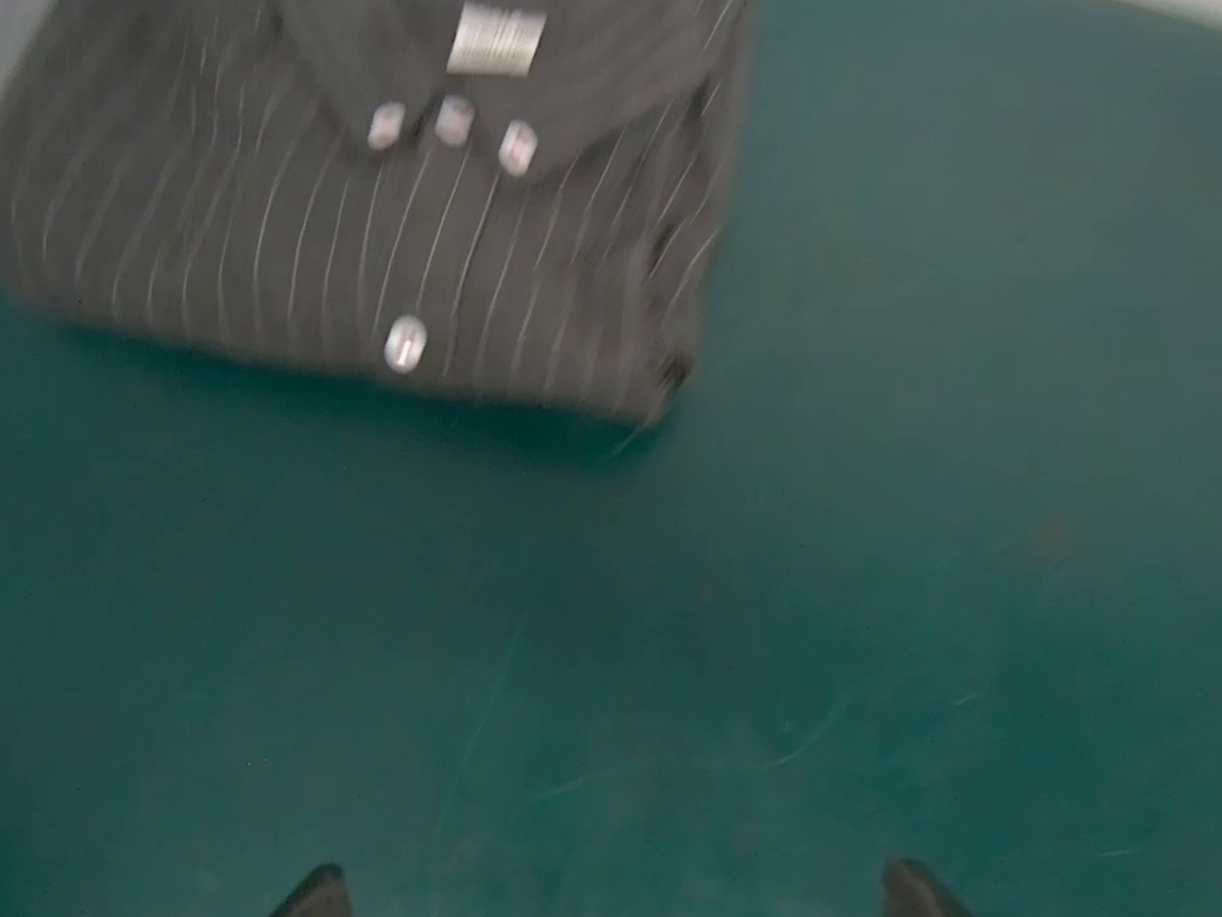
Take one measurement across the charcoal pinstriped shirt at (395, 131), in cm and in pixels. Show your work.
Actual size ≈ 24.6 cm
Endpoints: (13, 74), (729, 181)
Size in pixels = √((729 − 13)² + (181 − 74)²) = 724 px
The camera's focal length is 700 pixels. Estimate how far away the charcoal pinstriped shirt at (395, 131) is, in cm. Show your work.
Depth = focal length × actual size / size in pixels = 700 × 24.6 / 724 = 23.8 cm
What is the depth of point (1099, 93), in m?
0.318
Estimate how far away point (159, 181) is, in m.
0.232
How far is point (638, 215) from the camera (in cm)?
24.9
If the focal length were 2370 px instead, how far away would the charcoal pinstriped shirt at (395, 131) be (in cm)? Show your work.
Depth = focal length × actual size / size in pixels = 2370 × 24.6 / 724 = 80.5 cm
